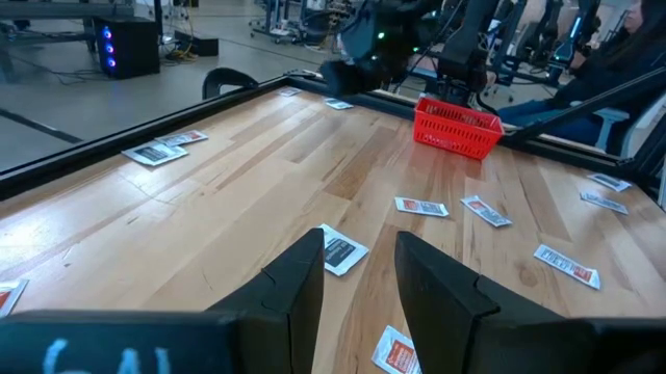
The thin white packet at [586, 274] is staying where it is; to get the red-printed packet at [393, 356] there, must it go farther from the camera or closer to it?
farther
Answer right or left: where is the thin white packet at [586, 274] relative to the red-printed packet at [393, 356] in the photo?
right
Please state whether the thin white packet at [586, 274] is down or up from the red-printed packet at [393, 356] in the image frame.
up
